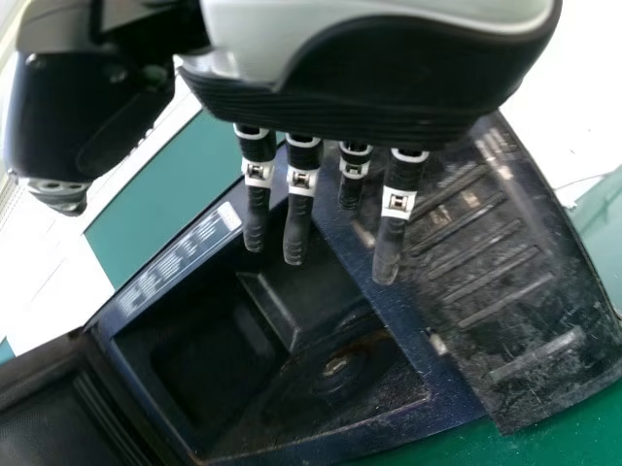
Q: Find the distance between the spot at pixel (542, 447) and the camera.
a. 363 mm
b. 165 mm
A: b. 165 mm
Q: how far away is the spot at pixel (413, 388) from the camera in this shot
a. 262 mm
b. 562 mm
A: a. 262 mm
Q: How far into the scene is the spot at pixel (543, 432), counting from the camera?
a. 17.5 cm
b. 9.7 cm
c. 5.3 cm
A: a. 17.5 cm
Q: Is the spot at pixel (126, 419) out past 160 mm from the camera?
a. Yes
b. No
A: a. Yes
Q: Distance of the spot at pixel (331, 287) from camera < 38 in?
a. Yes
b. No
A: a. Yes
